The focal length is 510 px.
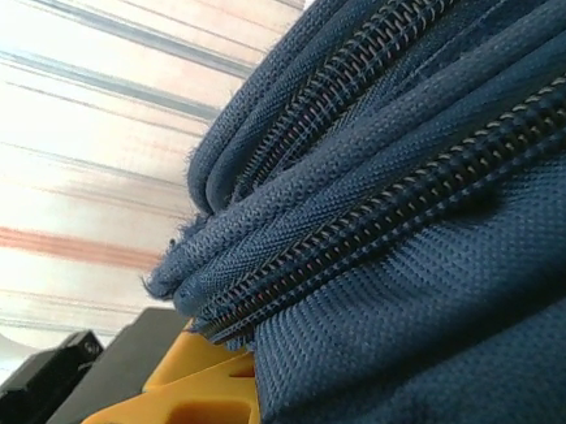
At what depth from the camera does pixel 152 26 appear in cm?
65.2

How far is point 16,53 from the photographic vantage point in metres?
0.612

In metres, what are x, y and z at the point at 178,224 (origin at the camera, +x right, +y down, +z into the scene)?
(-0.151, 0.017, 0.751)

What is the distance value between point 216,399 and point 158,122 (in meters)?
0.657

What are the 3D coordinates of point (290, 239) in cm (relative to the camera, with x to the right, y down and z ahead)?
(0.1, 0.3, 6.2)

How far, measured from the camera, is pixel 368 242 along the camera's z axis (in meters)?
0.060

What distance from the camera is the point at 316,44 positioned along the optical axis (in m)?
0.063

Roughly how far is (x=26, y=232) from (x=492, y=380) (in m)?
0.728

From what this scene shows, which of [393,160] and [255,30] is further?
[255,30]

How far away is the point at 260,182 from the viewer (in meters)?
0.070

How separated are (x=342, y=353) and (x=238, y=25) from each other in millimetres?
690

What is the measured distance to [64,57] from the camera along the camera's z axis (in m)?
0.630

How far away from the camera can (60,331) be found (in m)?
0.746

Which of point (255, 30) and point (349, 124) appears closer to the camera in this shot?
point (349, 124)

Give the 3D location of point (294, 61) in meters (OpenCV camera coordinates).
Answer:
(0.002, -0.019, 0.064)

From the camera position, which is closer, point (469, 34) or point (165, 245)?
point (469, 34)

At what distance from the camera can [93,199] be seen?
0.699 m

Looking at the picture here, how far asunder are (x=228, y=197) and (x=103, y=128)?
651 mm

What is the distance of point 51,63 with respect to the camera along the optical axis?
2.058ft

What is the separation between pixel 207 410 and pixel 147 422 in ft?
0.033
